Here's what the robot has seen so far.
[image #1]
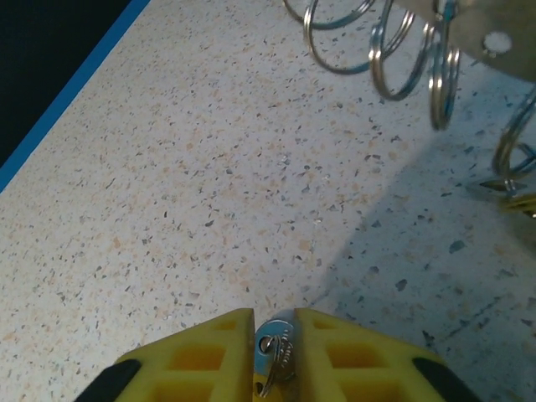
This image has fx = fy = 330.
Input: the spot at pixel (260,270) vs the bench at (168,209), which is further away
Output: the bench at (168,209)
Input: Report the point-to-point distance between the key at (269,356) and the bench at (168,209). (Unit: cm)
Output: 8.7 cm
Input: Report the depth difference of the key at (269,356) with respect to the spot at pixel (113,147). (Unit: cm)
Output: -11.0 cm
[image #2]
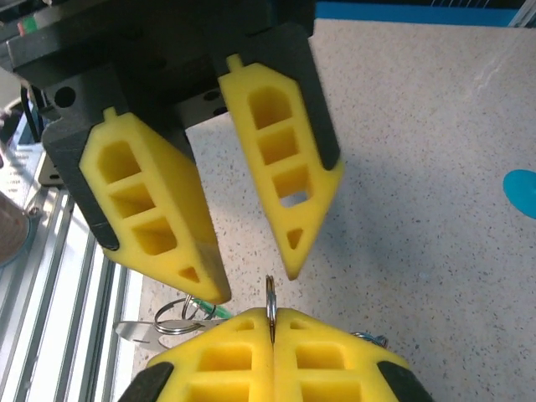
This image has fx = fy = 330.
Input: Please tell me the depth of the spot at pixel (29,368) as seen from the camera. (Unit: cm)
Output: 26.6 cm
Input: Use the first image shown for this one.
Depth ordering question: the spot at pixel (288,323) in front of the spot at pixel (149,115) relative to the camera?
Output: yes
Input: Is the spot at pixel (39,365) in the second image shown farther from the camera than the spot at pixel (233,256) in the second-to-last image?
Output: yes
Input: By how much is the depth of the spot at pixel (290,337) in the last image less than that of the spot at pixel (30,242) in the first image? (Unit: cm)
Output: 13.0 cm
